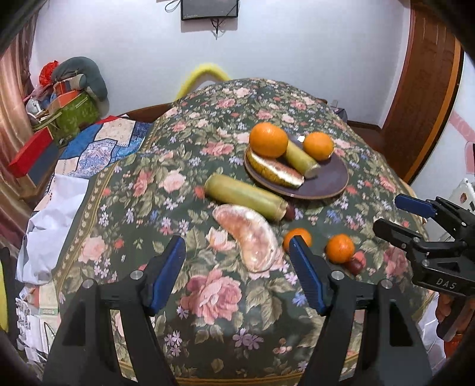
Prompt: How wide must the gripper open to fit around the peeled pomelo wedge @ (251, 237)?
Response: 0.043 m

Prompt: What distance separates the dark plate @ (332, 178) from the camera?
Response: 0.298 m

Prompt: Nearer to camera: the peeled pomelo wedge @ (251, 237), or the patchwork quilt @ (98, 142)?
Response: the peeled pomelo wedge

